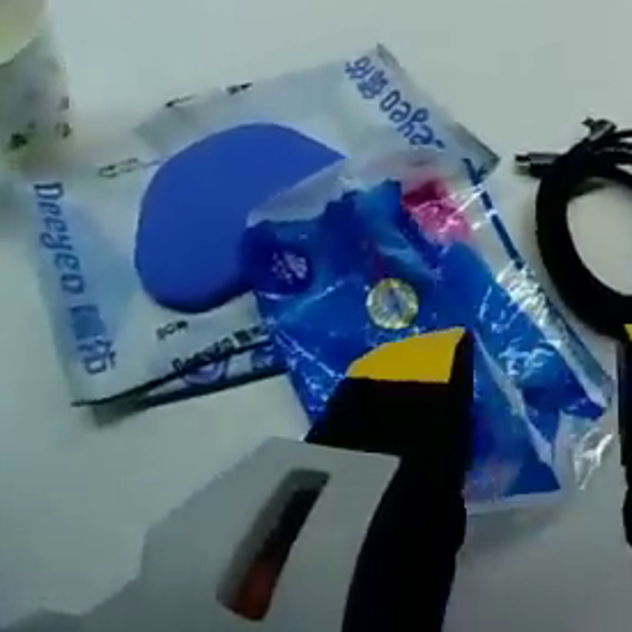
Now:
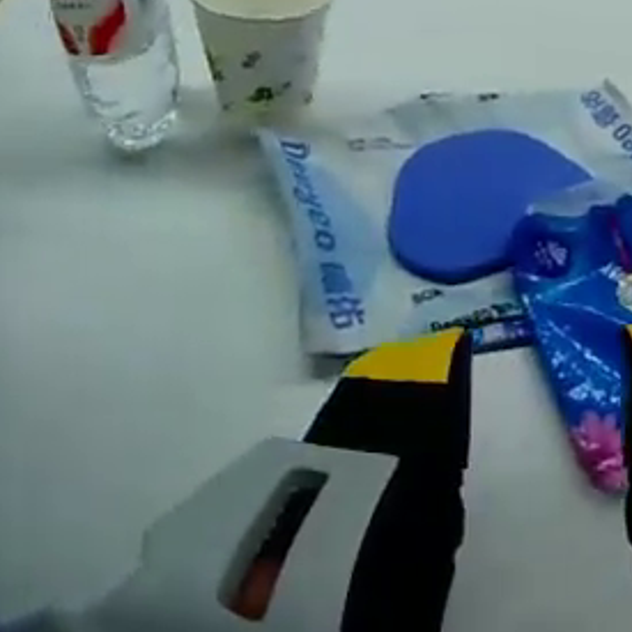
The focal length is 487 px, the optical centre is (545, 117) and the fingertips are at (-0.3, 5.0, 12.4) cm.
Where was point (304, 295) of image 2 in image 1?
[60, 344]
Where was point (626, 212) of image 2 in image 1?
[354, 207]
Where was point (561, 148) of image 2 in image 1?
[317, 133]
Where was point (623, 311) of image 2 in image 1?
[376, 327]
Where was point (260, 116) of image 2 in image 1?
[23, 161]
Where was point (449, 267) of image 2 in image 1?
[191, 294]
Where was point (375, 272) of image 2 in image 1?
[126, 308]
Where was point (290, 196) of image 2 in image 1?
[39, 243]
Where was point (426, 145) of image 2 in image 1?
[171, 158]
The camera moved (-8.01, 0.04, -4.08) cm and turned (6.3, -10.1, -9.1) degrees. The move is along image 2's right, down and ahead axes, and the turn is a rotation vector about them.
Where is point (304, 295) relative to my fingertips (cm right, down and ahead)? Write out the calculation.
In image 1: (60, 344)
Lens distortion: too large to triangulate
Depth ≈ 15.4 cm
Right of the camera ≈ -8.8 cm
Down from the camera ≈ 6.5 cm
From the fingertips = (right, down, depth) - fingertips = (-8.8, 6.5, 15.4) - (-0.3, 5.0, 12.4) = (-8.5, 1.5, 3.0) cm
If I closed now, would that point be between the fingertips? no
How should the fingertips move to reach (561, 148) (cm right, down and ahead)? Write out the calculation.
In image 1: (317, 133)
Lens distortion: too large to triangulate
Depth ≈ 27.2 cm
Right of the camera = (x - centre x) · depth / focal length = (561 - 545) · 27.2 / 487 = 0.9 cm
Down from the camera = (y - centre y) · depth / focal length = (148 - 117) · 27.2 / 487 = 1.7 cm
From the fingertips = (right, down, depth) - fingertips = (0.9, 1.7, 27.2) - (-0.3, 5.0, 12.4) = (1.2, -3.3, 14.8) cm
If I closed now, would that point be between the fingertips? no
